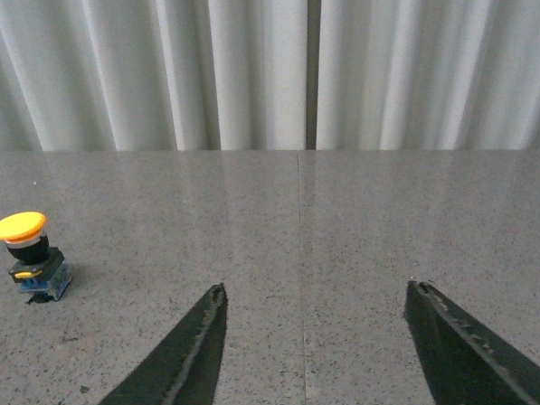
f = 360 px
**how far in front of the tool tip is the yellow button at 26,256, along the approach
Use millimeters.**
164

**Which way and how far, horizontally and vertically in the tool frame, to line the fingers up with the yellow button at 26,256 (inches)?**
left 8.5, down 4.4

